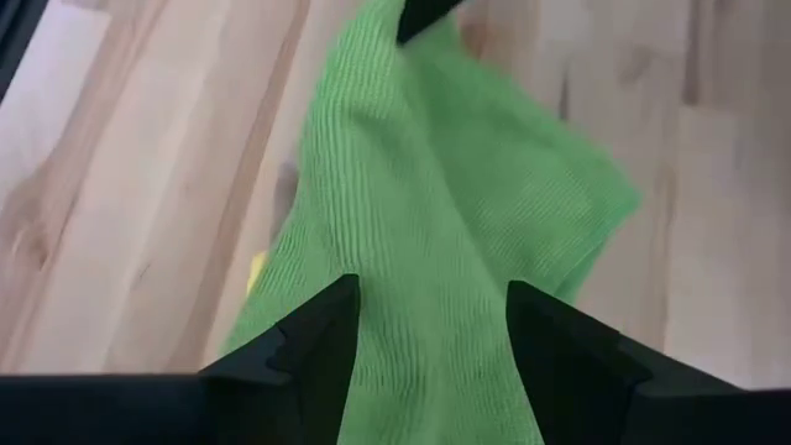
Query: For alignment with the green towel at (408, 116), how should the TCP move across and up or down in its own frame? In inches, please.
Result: left 0.3, up 1.6
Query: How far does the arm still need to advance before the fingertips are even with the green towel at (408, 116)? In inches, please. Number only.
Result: 1.8
